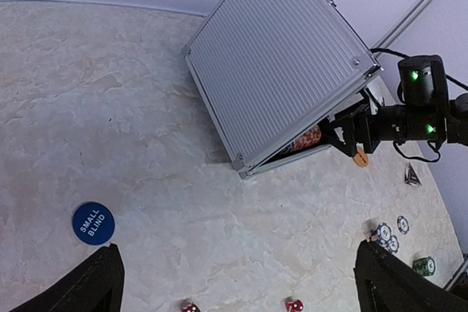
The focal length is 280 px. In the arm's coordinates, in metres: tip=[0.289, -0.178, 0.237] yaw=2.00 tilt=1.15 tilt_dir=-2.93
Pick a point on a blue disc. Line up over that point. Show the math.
Blue disc: pixel (93, 219)
Where the gripper would land: (146, 288)
Gap right in the image ≈ -0.066 m
Gap up in the image ≈ 0.067 m
Image right, in the arm's axes = (cos(yaw), sin(yaw)) = (cos(2.00), sin(2.00)) = (-0.416, 0.909)
Image up, in the arm's axes = (-sin(yaw), cos(yaw)) = (-0.909, -0.416)
Move = gap right × image right + gap up × image up = -0.066 × (-0.416, 0.909) + 0.067 × (-0.909, -0.416) = (-0.033, -0.088) m
Target = tip + move = (0.289, -0.178) + (-0.033, -0.088) = (0.256, -0.266) m
Distance to move = √((-0.033)² + (-0.088)²) = 0.094 m
Lined up already (within 0.02 m)? 0.094 ≥ 0.02, so no
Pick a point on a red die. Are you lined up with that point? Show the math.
Red die: pixel (293, 305)
Where the gripper would land: (146, 288)
Gap right in the image ≈ 0.182 m
Gap up in the image ≈ -0.018 m
Image right, in the arm's axes = (cos(yaw), sin(yaw)) = (cos(2.00), sin(2.00)) = (-0.416, 0.909)
Image up, in the arm's axes = (-sin(yaw), cos(yaw)) = (-0.909, -0.416)
Move = gap right × image right + gap up × image up = 0.182 × (-0.416, 0.909) + (-0.018) × (-0.909, -0.416) = (-0.059, 0.173) m
Target = tip + move = (0.289, -0.178) + (-0.059, 0.173) = (0.230, -0.005) m
Distance to move = √((-0.059)² + 0.173²) = 0.183 m
Lined up (within 0.02 m)? 0.183 ≥ 0.02, so no
